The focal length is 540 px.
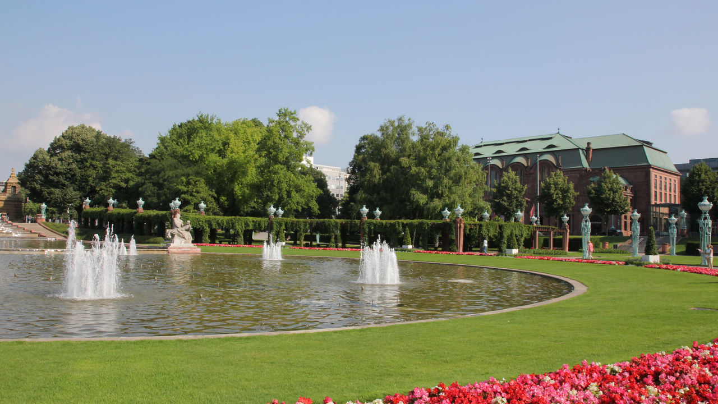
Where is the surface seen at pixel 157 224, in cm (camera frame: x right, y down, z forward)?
(-1905, 215, 5131)

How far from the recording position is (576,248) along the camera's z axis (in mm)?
58750

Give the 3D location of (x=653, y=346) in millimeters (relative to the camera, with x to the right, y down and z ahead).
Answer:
(4393, 2157, 8109)

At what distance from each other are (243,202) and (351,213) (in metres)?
11.6

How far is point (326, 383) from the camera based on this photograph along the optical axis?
6.05 metres

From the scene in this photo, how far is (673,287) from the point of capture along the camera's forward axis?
679 inches

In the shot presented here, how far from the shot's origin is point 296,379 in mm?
6195

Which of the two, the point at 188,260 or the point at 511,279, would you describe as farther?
the point at 188,260

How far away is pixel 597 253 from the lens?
4756 cm

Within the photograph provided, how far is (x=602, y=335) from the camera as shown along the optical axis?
8953 mm

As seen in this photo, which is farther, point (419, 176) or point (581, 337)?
point (419, 176)

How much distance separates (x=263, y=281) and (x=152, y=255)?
667 inches

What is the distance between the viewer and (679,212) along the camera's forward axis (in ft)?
260

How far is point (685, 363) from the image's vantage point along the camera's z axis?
258 inches

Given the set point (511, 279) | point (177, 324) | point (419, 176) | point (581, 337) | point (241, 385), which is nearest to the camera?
point (241, 385)

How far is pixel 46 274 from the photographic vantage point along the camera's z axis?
19.8m

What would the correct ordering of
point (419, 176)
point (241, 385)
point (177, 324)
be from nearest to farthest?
1. point (241, 385)
2. point (177, 324)
3. point (419, 176)

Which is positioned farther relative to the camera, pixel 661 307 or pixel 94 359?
pixel 661 307

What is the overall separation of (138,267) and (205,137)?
4130cm

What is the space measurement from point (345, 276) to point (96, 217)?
163 feet

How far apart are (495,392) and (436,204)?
1815 inches

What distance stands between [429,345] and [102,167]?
71.7 meters

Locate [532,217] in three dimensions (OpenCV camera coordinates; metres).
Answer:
(18.38, 1.63, 57.50)
